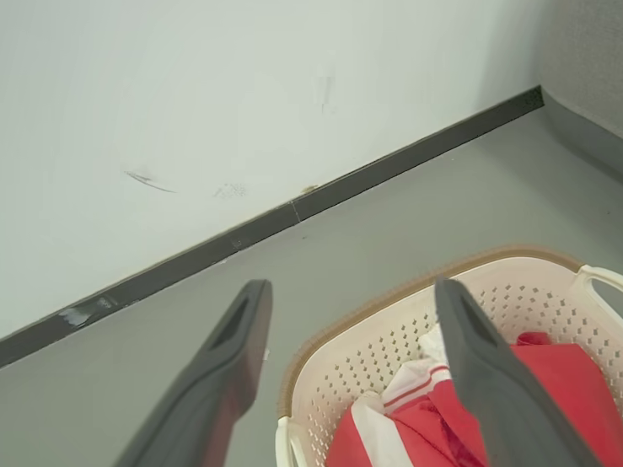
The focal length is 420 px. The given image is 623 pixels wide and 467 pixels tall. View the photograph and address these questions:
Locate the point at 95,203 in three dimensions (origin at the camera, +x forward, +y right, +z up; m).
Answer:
(0.515, -0.253, 0.035)

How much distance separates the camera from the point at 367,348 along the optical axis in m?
0.371

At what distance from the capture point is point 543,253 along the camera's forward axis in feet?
1.098

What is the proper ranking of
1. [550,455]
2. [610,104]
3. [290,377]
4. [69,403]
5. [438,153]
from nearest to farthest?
[550,455]
[290,377]
[610,104]
[69,403]
[438,153]

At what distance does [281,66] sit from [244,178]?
0.155 m

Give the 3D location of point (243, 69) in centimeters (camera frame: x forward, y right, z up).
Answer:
(46.6, -7.5, 18.1)

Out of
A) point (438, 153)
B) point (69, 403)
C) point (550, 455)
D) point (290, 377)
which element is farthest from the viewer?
point (438, 153)

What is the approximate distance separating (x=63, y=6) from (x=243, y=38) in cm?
16.0

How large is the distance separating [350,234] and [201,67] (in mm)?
288

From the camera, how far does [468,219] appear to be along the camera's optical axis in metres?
0.555

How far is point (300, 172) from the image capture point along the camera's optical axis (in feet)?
1.925

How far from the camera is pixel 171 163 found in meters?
0.514

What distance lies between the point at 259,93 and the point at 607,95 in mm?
401

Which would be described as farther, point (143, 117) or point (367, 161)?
point (367, 161)

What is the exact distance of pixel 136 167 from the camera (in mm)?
501

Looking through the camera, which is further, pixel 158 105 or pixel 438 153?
pixel 438 153

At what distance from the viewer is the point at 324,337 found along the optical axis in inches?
13.39

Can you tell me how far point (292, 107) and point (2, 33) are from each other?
0.927 ft

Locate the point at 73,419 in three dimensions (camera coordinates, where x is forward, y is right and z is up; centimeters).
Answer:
(52.2, -28.6, -22.5)

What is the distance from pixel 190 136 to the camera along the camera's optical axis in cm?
49.9

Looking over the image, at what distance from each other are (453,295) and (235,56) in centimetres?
42.8

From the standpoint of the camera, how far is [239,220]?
60.6 centimetres

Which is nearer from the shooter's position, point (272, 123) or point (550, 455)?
point (550, 455)
